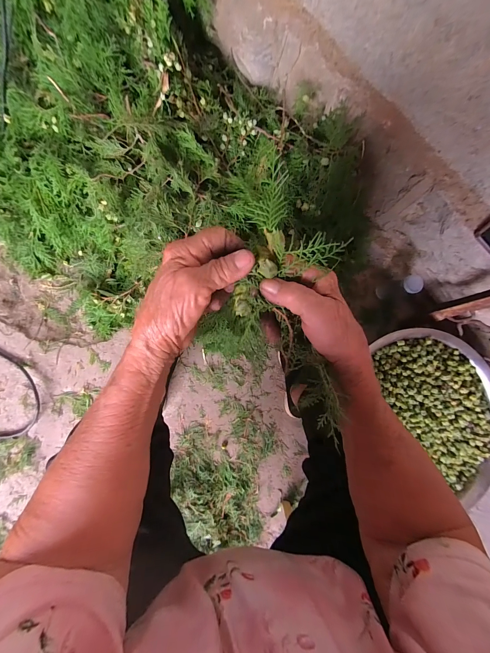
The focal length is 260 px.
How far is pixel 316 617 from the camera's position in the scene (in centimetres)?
22.8

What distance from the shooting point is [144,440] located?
0.238 meters

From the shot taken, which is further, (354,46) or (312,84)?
(312,84)

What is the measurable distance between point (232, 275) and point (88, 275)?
2.093 ft

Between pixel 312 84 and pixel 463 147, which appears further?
pixel 312 84

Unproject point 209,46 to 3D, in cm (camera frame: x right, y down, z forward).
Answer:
(-8.8, -70.1, 66.2)

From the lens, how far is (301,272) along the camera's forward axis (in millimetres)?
222

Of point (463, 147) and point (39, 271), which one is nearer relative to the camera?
point (463, 147)

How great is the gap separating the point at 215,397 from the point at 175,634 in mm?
514

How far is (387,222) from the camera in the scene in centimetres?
70.8

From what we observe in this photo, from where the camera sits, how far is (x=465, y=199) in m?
0.558

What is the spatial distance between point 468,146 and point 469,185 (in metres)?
0.073

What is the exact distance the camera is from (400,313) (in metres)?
0.784

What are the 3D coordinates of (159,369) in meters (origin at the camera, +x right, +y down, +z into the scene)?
(-0.070, 0.035, 0.218)

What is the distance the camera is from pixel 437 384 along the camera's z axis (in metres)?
0.638

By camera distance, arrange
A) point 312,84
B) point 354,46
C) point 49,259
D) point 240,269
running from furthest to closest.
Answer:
point 49,259 → point 312,84 → point 354,46 → point 240,269

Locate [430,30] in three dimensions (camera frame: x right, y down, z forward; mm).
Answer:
(303, -483, 432)

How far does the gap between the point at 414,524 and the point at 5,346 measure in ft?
2.785

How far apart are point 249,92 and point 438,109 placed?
41.2 centimetres

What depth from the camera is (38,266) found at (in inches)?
26.90

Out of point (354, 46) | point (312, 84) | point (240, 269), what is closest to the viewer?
point (240, 269)

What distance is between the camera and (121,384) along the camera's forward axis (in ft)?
0.685

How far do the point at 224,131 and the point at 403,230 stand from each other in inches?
20.58
